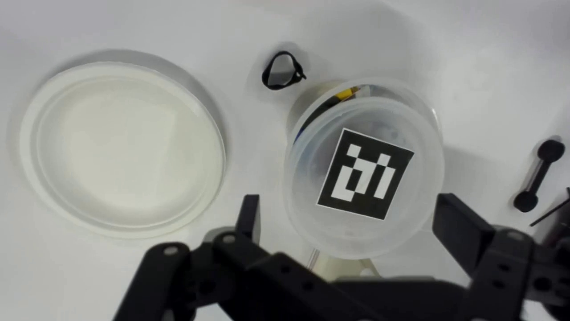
Which lies at a shorter distance from the camera: the black-and-white label at (366, 174) or point (453, 78)?

the black-and-white label at (366, 174)

Which lies at a shorter distance from the camera: point (363, 96) or the white plate at (123, 149)?

point (363, 96)

Which lies at a shorter distance from the camera: point (407, 171) or point (534, 76)?

point (407, 171)

Which lies at a shorter distance from the camera: point (476, 306) or point (215, 198)?

point (476, 306)

how far away is point (369, 56) from the camera in this shot

approx. 275mm

Distance, the white plate at (123, 149) to the black-and-white label at (366, 174)?

approx. 190mm

What distance is there between point (215, 198) and point (453, 78)?

approx. 241mm

